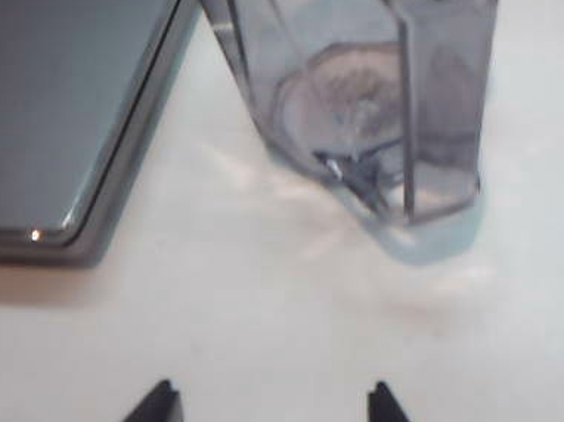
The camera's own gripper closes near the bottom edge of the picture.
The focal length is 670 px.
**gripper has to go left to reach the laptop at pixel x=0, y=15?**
Yes.

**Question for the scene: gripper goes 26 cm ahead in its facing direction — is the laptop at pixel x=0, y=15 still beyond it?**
No.

